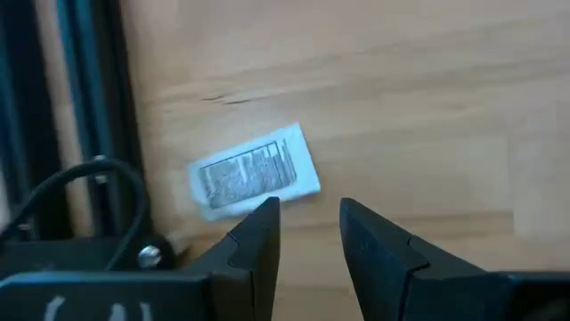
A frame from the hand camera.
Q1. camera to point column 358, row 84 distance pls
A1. It's 0.124 m away.

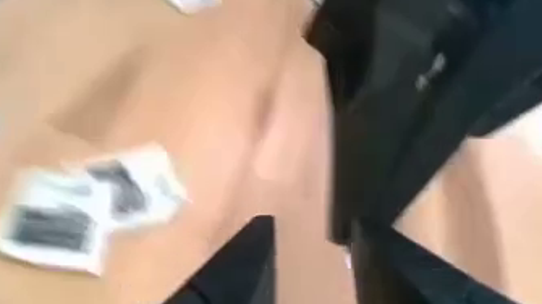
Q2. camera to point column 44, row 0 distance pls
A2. It's 0.394 m away.

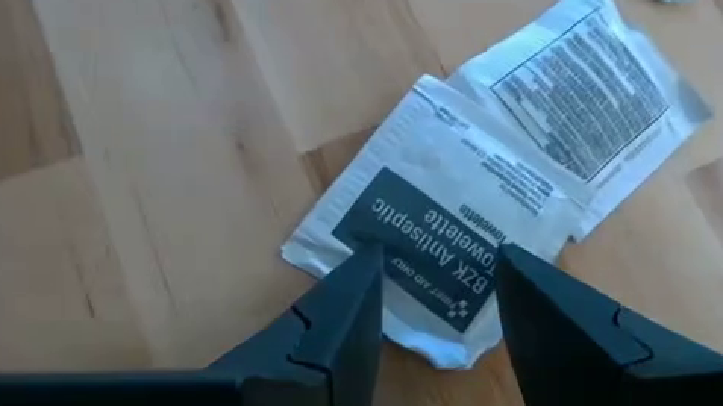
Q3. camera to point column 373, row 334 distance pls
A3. It's 0.090 m away.

